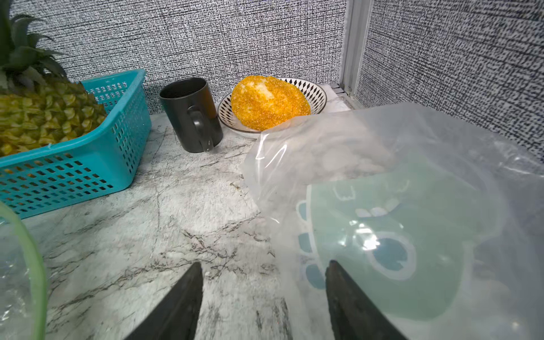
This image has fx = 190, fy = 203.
Question: Using the camera on my hand, how far up or down is the pineapple at (50,111) from where I point?
Answer: up 1.6 inches

Question: What translation, sideways and vertical only, points the jaws at the black mug at (195,93)?
Answer: left 4.3 inches, up 1.9 inches

Question: Camera distance of the pineapple at (50,111)?
Answer: 8.8 inches

Question: Distance from the end of the fingers to the teal basket at (55,176), please.
Answer: 12.2 inches

Question: How far to the side of the end effector does the pineapple at (50,111) lie?
Answer: left 10.1 inches

Question: What's the forward offset of the black mug at (195,93) from the fingertips along the tool axis?
Answer: 9.5 inches

